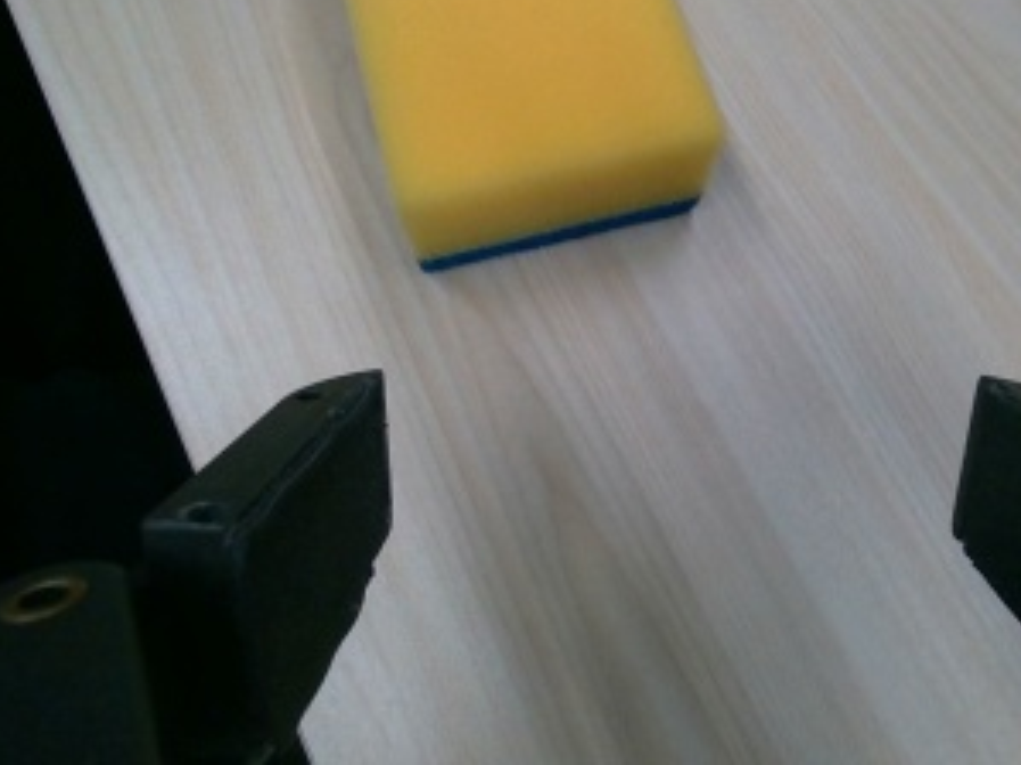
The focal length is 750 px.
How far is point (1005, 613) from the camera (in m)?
0.17
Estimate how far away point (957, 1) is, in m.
0.21
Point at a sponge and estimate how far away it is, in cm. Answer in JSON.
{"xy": [517, 83], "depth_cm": 15.0}
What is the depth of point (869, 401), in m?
0.18
